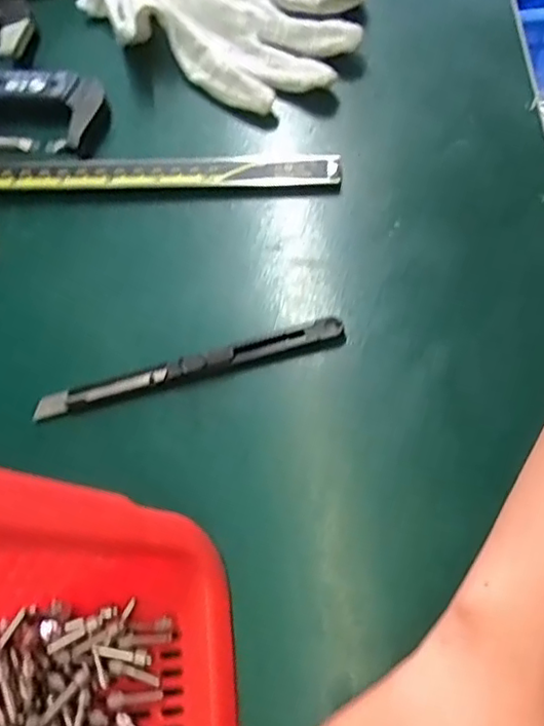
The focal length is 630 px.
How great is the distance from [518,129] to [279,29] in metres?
0.142

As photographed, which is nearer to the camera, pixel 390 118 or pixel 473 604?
pixel 473 604

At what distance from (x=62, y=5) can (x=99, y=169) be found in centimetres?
11.3

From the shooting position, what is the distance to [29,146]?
0.381m

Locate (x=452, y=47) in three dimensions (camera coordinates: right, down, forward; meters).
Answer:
(0.108, -0.177, 0.383)

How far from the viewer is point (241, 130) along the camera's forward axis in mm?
387

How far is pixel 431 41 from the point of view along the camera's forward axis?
39.0cm

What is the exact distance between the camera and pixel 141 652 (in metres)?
0.256

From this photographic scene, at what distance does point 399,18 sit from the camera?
396mm

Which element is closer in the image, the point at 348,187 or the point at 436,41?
the point at 348,187

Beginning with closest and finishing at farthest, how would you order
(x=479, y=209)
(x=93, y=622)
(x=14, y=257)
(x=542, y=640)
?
(x=542, y=640) < (x=93, y=622) < (x=479, y=209) < (x=14, y=257)

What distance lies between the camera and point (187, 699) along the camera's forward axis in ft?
0.807

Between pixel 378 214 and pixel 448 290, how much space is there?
0.190 feet

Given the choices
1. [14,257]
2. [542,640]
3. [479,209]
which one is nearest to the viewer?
[542,640]

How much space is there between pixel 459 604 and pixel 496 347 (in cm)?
13.4

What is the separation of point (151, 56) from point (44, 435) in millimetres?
226

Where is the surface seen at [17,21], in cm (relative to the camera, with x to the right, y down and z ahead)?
(-13.3, -18.3, 41.5)

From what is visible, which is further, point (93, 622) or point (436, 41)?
point (436, 41)

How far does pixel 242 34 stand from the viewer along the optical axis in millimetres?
392

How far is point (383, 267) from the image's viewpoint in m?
0.326

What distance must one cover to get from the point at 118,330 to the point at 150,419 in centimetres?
6.4

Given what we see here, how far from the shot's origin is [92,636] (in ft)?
0.851

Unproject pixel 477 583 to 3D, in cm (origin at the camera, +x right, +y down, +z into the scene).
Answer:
(7.3, 7.8, 20.3)
